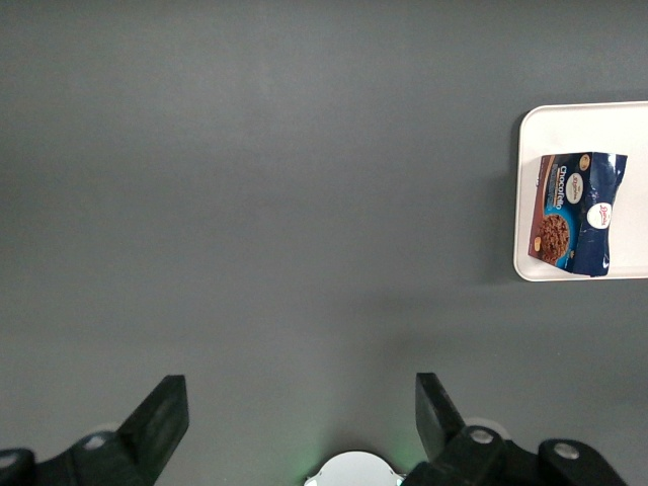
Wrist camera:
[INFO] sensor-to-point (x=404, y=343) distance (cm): 60
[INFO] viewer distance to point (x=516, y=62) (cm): 50
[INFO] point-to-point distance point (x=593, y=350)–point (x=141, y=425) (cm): 68
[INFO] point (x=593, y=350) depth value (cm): 60
